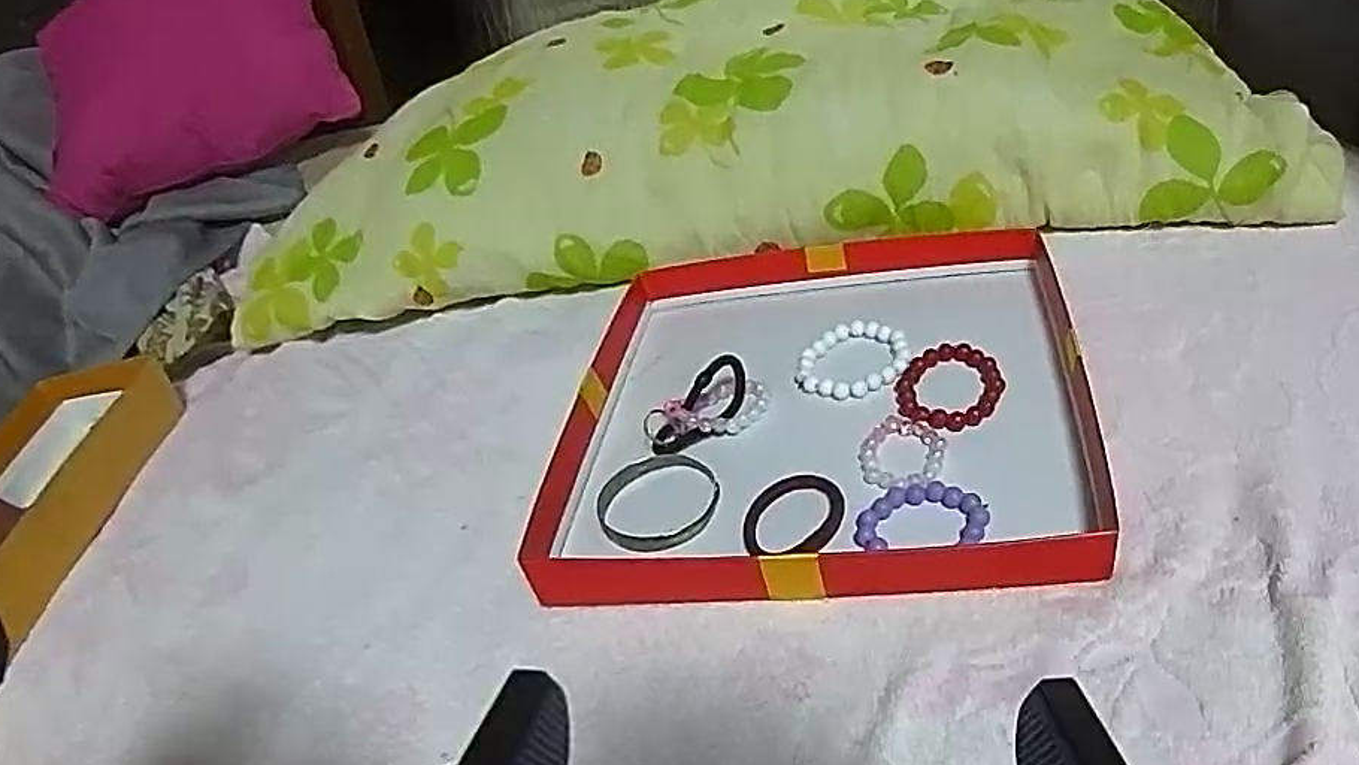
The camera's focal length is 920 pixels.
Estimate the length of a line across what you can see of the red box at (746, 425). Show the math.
Real size: about 28.2 cm
Edge pixels: (559, 438), (1091, 402)
Apparent size = sqrt((1091 - 559)^2 + (438 - 402)^2) = 533 px
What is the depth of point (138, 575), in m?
0.505
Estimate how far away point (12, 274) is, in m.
0.688
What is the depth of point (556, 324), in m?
0.640
